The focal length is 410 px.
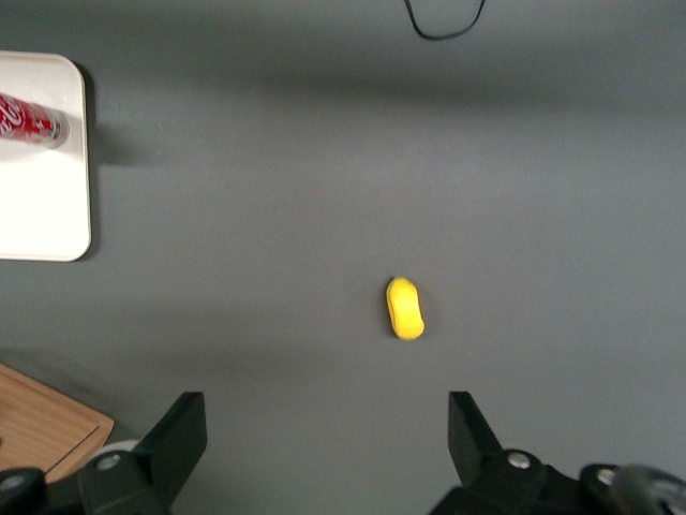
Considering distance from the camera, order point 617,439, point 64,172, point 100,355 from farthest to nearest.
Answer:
1. point 617,439
2. point 100,355
3. point 64,172

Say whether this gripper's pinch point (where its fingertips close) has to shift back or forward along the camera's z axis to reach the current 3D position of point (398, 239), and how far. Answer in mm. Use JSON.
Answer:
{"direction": "forward", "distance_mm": 428}

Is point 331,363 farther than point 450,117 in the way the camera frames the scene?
Yes

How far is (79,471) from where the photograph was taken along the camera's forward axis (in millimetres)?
96

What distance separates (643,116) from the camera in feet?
1.88

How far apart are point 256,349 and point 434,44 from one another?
48.8 centimetres

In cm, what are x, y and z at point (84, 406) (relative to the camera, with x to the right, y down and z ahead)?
(-38.6, 21.7, 59.8)

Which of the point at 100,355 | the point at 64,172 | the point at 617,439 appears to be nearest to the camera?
the point at 64,172

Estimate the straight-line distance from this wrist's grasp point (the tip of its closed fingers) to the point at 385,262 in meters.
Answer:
0.44

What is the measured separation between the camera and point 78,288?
0.58 m

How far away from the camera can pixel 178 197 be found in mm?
565

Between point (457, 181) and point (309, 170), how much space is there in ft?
0.67

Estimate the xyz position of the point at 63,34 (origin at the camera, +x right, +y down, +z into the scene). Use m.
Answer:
(-0.370, -0.290, 0.532)

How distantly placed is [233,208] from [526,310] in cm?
44.6

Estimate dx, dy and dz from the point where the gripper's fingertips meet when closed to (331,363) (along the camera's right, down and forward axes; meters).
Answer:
(-0.014, 0.100, 0.448)

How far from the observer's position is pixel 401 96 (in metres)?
0.56

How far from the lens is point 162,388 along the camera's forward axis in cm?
60.0

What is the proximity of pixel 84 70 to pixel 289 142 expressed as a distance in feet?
0.93

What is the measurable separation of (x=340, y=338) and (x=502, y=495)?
0.52 m

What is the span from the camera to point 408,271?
58.9cm

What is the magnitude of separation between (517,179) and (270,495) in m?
0.59

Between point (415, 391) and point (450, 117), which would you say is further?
point (415, 391)

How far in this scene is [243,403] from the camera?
607 millimetres

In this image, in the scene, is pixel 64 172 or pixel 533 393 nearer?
pixel 64 172

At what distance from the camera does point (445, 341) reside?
0.60 metres

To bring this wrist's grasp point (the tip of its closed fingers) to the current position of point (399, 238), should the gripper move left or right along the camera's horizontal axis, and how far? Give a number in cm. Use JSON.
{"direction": "right", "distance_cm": 8.1}

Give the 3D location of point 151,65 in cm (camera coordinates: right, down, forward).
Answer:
(-26.0, -25.3, 54.1)
